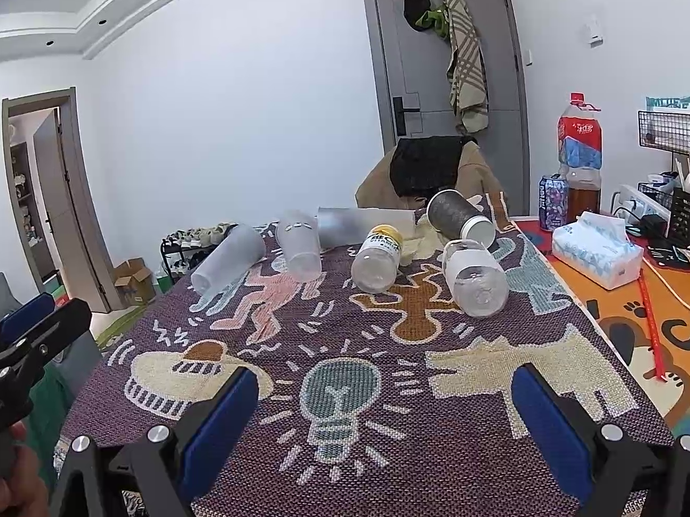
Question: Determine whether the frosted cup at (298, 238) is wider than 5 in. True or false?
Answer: false

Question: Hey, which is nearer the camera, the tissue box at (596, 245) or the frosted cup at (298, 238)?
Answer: The tissue box is in front.

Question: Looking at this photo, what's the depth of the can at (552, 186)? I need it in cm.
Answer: Estimated at 55.9 cm.

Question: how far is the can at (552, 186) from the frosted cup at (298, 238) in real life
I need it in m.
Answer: Approximately 0.500 m.

